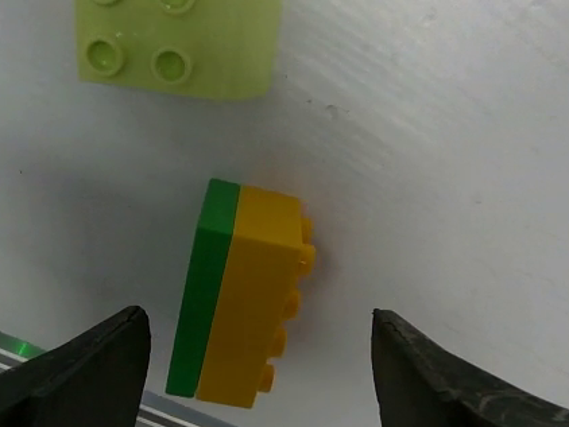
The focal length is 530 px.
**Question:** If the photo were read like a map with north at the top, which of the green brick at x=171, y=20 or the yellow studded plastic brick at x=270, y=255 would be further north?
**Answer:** the green brick

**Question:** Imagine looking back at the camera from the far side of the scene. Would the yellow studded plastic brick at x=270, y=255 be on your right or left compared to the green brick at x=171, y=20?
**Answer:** left

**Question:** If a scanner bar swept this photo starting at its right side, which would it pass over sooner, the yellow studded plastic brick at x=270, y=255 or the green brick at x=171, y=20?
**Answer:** the yellow studded plastic brick

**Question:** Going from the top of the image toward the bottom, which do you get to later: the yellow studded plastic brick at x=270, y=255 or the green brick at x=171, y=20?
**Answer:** the yellow studded plastic brick

